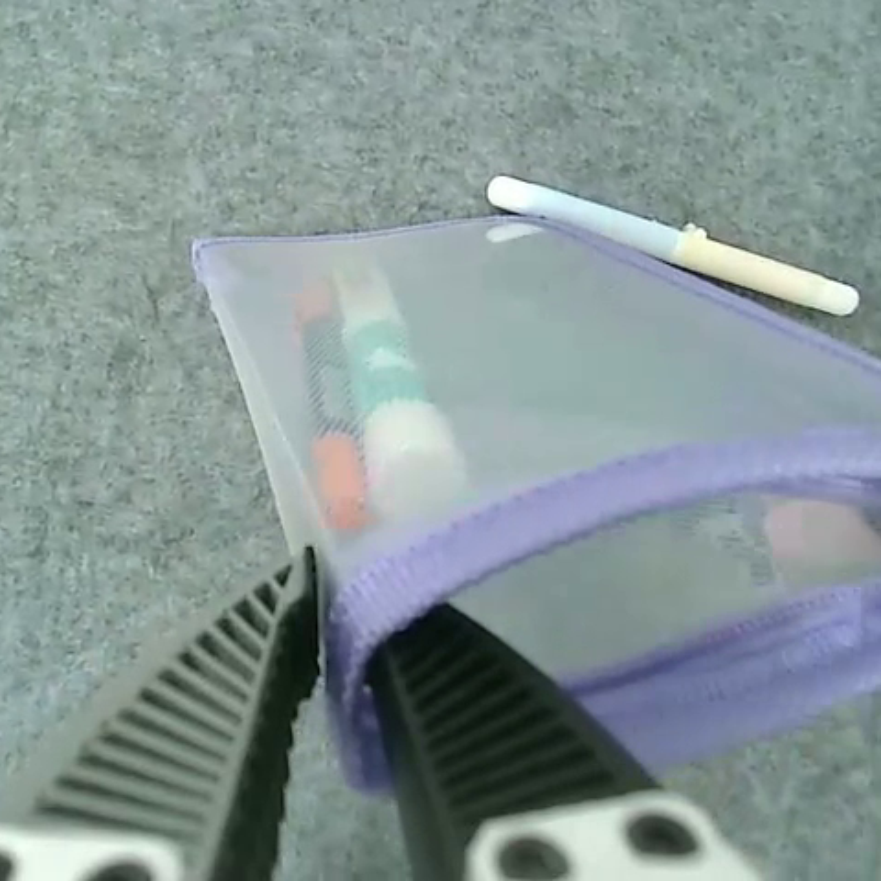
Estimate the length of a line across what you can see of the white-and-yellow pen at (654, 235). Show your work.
Physical size ~ 14.2 cm
Edge pixels: (489, 182), (857, 301)
Size in pixels = sqrt((857 - 489)**2 + (301 - 182)**2) = 387 px
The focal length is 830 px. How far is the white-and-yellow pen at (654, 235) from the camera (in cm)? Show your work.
Depth = focal length * physical size / size in pixels = 830 * 14.2 / 387 = 30.5 cm
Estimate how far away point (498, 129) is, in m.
0.31
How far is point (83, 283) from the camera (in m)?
0.29
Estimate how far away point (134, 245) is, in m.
0.29
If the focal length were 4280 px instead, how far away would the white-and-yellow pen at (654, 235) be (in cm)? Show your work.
Depth = focal length * physical size / size in pixels = 4280 * 14.2 / 387 = 157.0 cm
